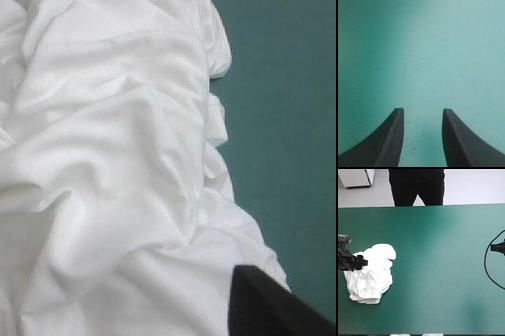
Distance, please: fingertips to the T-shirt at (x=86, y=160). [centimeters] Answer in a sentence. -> Right now, the T-shirt at (x=86, y=160) is 11.1 cm from the gripper tips.
